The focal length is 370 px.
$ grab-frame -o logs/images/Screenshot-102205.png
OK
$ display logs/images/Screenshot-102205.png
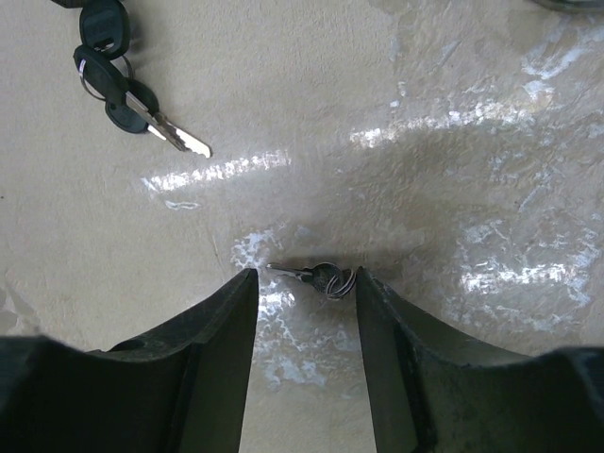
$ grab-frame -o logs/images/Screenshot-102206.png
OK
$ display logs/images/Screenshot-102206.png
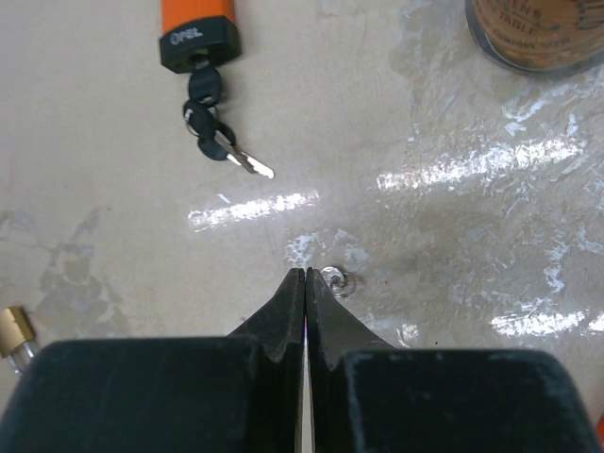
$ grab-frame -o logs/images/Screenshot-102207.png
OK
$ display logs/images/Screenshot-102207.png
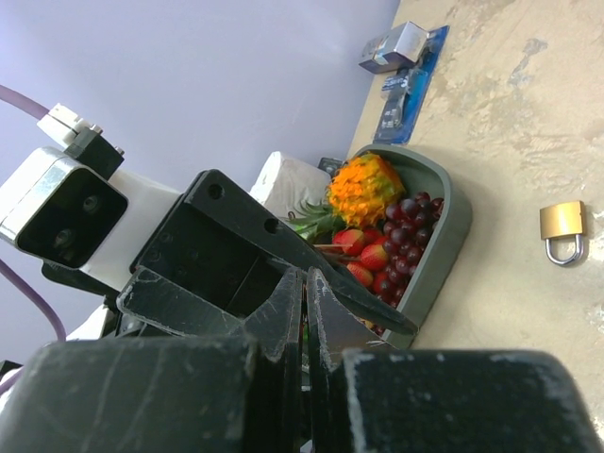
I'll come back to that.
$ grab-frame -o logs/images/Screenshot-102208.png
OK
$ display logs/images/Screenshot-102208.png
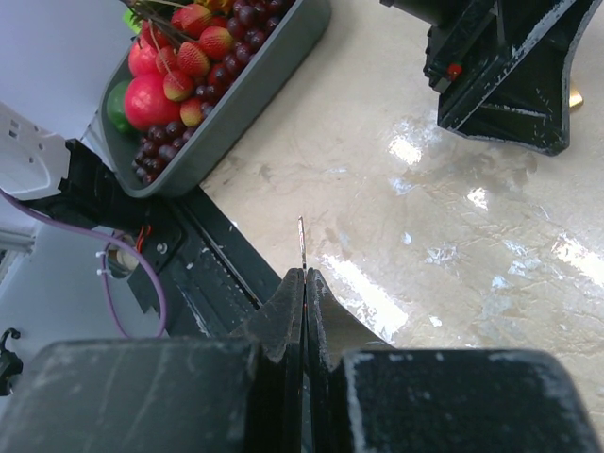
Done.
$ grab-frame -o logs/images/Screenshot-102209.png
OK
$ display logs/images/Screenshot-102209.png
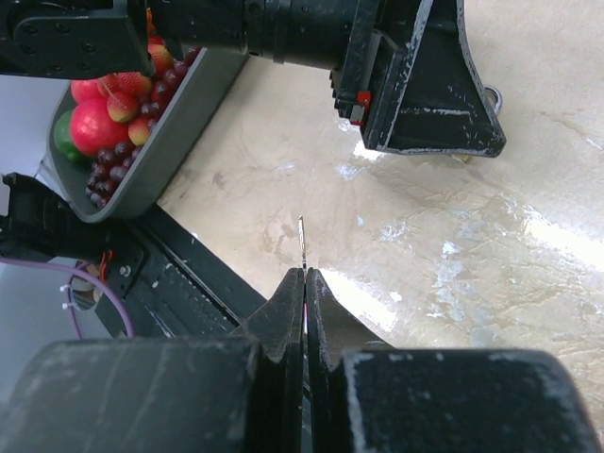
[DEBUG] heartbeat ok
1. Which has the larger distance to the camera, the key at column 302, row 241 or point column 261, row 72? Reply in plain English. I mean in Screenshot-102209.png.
Point column 261, row 72, by depth.
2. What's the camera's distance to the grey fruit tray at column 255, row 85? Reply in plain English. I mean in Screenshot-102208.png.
The camera is 39.5 centimeters from the grey fruit tray at column 255, row 85.
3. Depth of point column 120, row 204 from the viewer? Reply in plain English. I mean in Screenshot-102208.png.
45.4 centimeters from the camera.
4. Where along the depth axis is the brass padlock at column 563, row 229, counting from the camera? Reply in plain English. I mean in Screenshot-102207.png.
Roughly 33.5 centimeters from the viewpoint.
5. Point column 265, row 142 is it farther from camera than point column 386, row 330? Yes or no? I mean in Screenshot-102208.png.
Yes
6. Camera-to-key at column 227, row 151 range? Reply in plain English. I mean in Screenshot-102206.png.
Maybe 21.8 centimeters.
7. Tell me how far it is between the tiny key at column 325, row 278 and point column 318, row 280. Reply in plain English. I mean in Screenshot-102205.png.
Roughly 0.3 centimeters in a straight line.
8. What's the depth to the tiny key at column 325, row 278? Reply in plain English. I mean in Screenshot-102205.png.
Depth: 15.6 centimeters.
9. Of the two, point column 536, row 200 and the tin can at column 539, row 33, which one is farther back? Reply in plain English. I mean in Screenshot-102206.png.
Point column 536, row 200.
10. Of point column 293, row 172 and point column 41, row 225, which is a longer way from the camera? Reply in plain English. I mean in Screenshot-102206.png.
My answer is point column 41, row 225.
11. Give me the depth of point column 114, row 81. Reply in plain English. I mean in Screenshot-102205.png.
Estimated at 14.5 centimeters.
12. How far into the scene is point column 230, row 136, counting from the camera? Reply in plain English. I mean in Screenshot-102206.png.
Roughly 22.0 centimeters.
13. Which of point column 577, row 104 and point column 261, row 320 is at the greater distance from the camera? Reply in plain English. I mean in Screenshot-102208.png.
Point column 577, row 104 is farther.
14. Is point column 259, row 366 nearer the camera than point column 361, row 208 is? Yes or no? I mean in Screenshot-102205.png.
No
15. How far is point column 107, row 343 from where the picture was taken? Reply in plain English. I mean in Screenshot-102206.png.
It's about 3.4 centimeters away.
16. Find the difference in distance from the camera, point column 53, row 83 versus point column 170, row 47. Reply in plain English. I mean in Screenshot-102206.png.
Point column 53, row 83 sits 6.8 centimeters further back.
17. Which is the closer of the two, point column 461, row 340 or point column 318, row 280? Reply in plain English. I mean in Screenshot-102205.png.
Point column 461, row 340 is closer.
